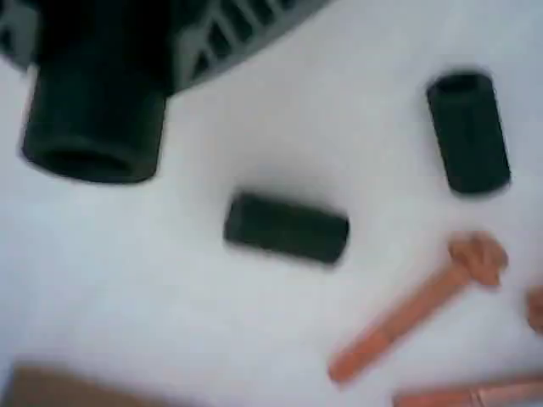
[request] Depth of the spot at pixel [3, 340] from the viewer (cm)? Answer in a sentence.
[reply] The estimated depth of the spot at pixel [3, 340] from the camera is 20.3 cm.
